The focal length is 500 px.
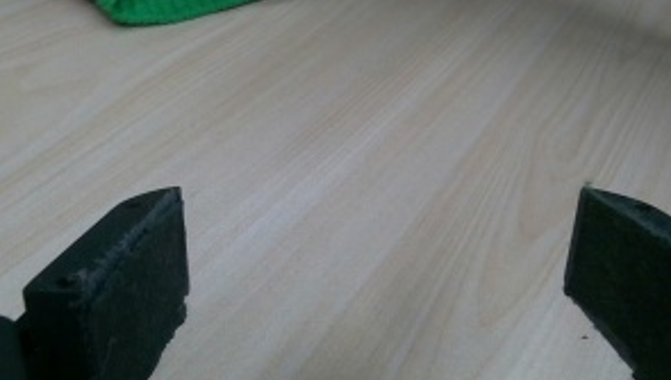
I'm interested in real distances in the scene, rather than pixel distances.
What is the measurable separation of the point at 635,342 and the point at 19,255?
157mm

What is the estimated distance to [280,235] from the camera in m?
0.167

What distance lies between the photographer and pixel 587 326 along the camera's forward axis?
0.168m

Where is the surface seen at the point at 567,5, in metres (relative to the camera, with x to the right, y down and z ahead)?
(0.144, -0.114, 0.303)

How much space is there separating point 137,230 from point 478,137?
0.554 feet

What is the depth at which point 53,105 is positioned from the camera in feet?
0.593

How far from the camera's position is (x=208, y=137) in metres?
0.186

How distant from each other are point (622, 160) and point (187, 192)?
0.625 feet

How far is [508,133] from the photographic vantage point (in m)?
0.220

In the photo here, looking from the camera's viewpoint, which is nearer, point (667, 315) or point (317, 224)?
point (667, 315)

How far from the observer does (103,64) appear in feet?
0.649

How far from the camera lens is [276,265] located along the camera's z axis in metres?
0.160

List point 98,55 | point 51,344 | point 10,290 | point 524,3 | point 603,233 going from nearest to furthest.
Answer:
point 51,344, point 603,233, point 10,290, point 98,55, point 524,3

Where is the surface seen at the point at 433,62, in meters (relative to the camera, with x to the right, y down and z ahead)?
(0.048, -0.062, 0.241)

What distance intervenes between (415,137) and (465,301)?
73mm

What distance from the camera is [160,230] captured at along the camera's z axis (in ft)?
0.275

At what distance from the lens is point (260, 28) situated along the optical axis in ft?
0.760

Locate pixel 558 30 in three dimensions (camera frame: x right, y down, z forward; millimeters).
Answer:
(128, -92, 282)

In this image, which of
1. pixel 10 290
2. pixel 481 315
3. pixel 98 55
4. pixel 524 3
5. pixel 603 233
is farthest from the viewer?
pixel 524 3

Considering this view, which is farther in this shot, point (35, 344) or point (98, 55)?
point (98, 55)

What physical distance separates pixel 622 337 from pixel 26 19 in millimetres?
237

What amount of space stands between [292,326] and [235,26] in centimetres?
14.6

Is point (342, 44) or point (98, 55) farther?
point (342, 44)
